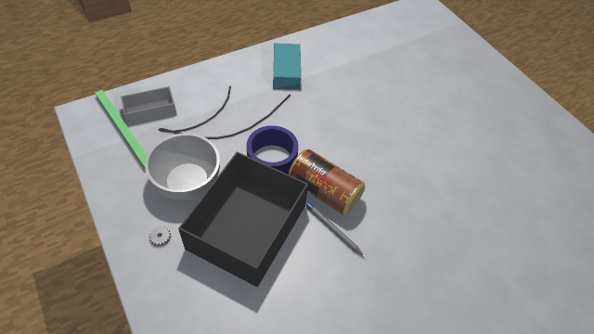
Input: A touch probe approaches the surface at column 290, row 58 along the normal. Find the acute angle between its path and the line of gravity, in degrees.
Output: approx. 0°
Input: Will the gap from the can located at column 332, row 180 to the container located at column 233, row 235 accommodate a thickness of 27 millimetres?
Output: no
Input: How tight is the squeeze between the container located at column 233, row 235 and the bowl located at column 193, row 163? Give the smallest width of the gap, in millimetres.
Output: approx. 11 millimetres
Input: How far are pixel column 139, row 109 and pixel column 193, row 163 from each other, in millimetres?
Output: approx. 179 millimetres
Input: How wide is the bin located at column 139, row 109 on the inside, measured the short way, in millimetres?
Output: approx. 44 millimetres
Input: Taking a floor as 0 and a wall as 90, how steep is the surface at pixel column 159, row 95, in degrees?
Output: approx. 89°
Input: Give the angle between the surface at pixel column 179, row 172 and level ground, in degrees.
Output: approx. 1°
